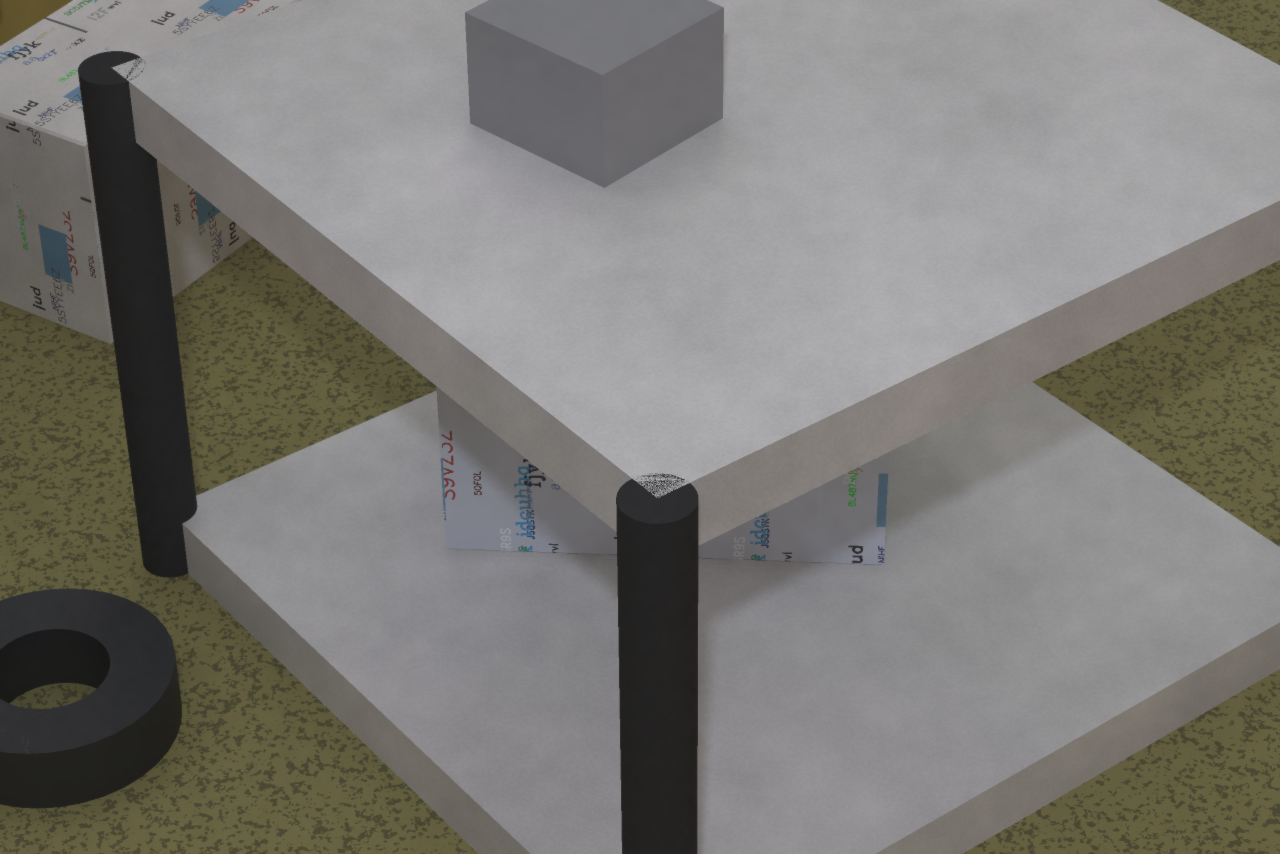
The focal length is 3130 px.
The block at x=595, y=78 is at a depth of 728 millimeters.
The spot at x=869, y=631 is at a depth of 831 millimeters.
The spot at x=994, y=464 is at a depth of 889 millimeters.
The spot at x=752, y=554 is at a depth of 853 millimeters.
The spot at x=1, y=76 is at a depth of 960 millimeters.
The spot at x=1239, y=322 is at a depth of 976 millimeters.
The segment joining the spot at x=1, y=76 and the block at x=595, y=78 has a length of 298 millimeters.
